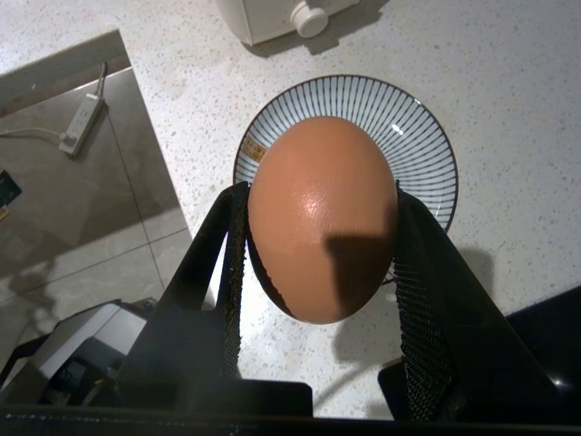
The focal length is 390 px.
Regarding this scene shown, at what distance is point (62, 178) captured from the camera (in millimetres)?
1283

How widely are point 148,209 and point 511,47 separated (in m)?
1.116

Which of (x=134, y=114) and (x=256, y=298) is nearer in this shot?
(x=256, y=298)

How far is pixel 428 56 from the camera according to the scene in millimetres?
371

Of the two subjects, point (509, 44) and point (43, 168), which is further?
point (43, 168)

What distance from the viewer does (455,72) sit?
36.6 centimetres

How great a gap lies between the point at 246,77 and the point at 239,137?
6.1 centimetres

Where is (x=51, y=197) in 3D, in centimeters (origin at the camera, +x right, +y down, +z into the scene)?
(-80.1, -6.8, 127.2)

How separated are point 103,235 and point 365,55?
1.122m

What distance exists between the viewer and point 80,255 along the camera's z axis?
1231mm

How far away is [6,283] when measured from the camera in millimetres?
1223

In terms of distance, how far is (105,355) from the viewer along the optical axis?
0.886 m

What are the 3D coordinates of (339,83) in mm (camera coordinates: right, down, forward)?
(41, -116, 337)

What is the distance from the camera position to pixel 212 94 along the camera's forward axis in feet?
1.215

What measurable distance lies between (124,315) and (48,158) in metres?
0.740

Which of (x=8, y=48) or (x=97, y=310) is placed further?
(x=97, y=310)

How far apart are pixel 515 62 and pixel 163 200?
109.0cm

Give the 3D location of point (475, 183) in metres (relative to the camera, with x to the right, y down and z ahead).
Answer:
(0.162, -0.031, 0.344)

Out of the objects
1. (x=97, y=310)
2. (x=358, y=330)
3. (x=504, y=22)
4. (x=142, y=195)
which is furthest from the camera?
(x=142, y=195)

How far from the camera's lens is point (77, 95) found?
1.341m

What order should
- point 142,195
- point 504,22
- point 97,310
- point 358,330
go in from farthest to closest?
point 142,195
point 97,310
point 504,22
point 358,330

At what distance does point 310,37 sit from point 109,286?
3.583 ft

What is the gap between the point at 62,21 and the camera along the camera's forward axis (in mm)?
390
